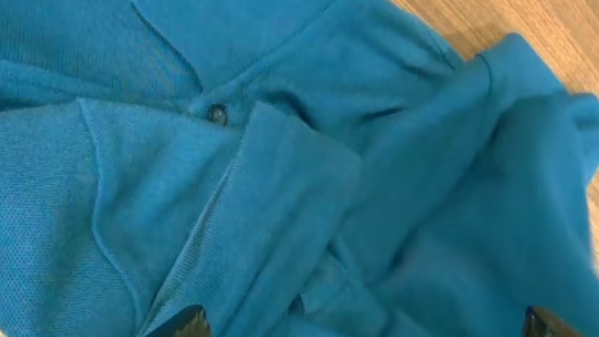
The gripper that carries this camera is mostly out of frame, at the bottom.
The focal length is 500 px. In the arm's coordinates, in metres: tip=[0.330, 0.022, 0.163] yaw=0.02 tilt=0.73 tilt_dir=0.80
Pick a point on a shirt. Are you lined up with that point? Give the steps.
Shirt: at (232, 107)
Where the gripper would land if lowered vertically: (194, 242)
Gap right in the image ≈ 0.028 m
Gap up in the image ≈ 0.064 m
Image right, in the arm's axes = (cos(yaw), sin(yaw)) = (cos(0.02), sin(0.02)) = (1.000, 0.020)
Image up, in the arm's axes = (-sin(yaw), cos(yaw)) = (-0.020, 1.000)
Move = gap right × image right + gap up × image up = 0.028 × (1.000, 0.020) + 0.064 × (-0.020, 1.000) = (0.027, 0.065) m
New position = tip + move = (0.330, 0.022) + (0.027, 0.065) = (0.357, 0.087) m
Distance to move = √(0.027² + 0.065²) = 0.070 m
Lined up (within 0.02 m)? 0.070 ≥ 0.02, so no
